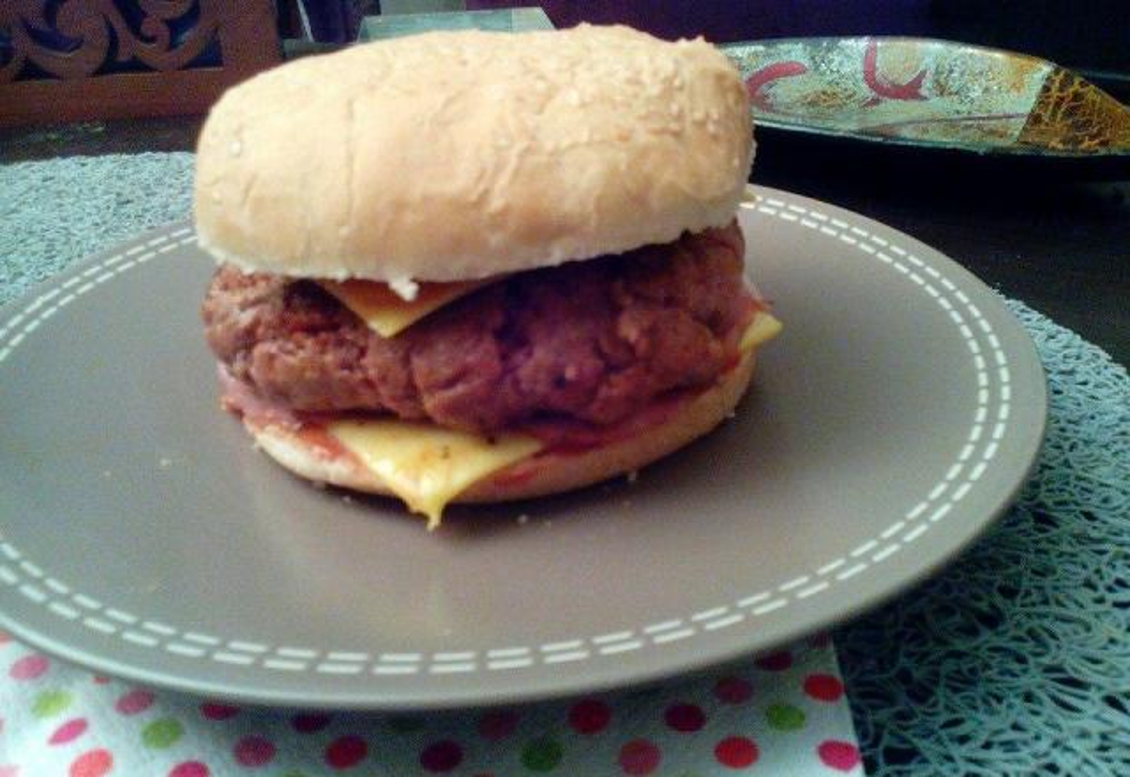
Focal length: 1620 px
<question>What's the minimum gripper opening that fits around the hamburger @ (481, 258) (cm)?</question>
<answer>10.8 cm</answer>
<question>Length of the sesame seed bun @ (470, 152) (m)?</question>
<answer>0.109 m</answer>
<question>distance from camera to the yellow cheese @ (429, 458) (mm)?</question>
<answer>326 mm</answer>
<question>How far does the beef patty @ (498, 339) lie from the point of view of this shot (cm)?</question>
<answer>32.3 cm</answer>
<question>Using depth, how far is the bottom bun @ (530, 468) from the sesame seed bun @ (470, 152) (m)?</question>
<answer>0.064 m</answer>
